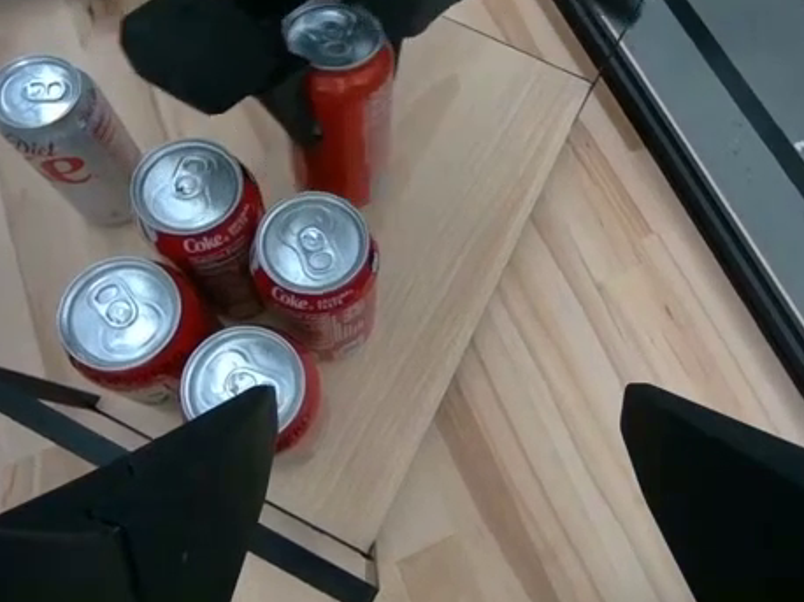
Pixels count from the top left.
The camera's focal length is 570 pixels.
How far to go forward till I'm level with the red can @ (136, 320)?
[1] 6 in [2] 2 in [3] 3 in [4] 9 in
1
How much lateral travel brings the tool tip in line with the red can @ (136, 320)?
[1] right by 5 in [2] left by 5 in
2
